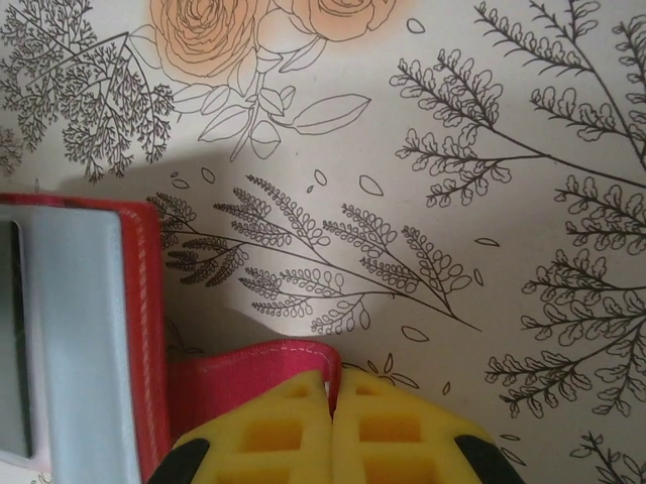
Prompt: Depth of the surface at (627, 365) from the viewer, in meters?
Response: 0.078

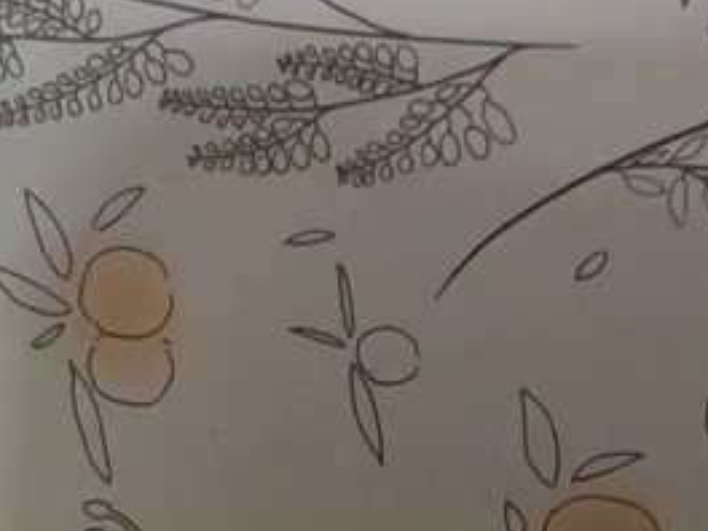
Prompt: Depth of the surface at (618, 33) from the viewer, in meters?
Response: 0.107

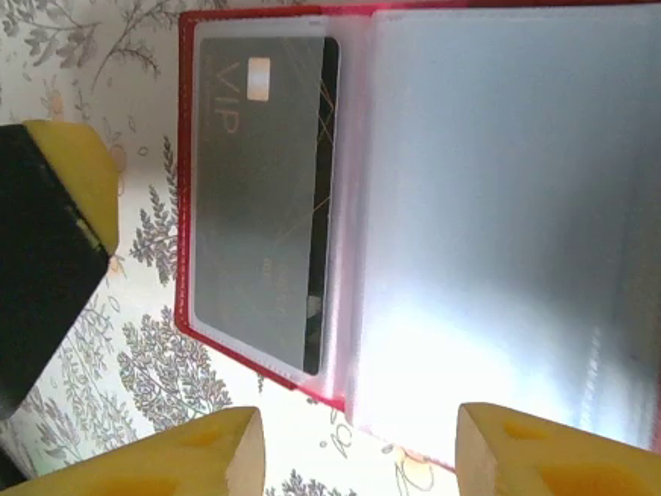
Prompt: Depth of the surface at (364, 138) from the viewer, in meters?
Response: 0.142

